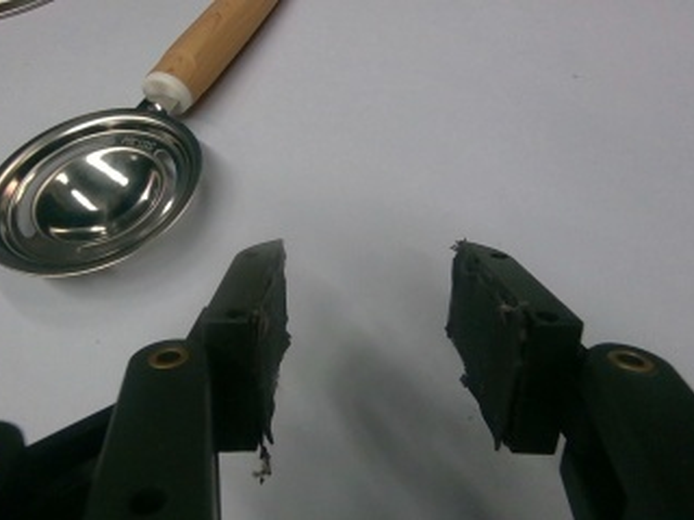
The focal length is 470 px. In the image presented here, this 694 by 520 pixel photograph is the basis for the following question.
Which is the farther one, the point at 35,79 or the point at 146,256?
the point at 35,79

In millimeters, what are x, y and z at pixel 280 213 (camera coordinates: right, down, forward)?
(-22, -16, 158)

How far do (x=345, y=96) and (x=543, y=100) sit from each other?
0.076m

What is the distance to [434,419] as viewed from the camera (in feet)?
0.400

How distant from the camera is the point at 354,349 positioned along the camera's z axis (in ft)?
0.434

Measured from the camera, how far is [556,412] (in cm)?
7.5

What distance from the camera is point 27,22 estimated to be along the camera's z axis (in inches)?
8.93

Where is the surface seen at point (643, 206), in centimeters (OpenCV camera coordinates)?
(9.5, -1.7, 15.6)

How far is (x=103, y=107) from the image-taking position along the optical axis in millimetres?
190

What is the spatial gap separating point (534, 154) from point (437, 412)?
99 mm

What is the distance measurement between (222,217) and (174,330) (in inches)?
1.65

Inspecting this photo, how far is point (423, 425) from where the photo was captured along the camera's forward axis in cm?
12.1

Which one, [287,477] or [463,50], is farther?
[463,50]

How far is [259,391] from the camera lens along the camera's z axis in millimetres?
73

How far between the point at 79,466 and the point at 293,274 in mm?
89

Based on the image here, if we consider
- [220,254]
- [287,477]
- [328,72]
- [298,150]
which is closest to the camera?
[287,477]

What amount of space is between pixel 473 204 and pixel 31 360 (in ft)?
0.474

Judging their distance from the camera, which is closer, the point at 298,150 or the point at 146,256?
the point at 146,256

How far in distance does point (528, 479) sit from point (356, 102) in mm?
141

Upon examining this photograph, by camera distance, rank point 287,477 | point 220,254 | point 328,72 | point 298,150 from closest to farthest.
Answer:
point 287,477
point 220,254
point 298,150
point 328,72

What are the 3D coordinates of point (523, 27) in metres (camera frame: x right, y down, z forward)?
(0.077, -0.102, 0.209)

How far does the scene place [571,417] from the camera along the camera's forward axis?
0.237 feet

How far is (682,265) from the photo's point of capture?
0.474 ft
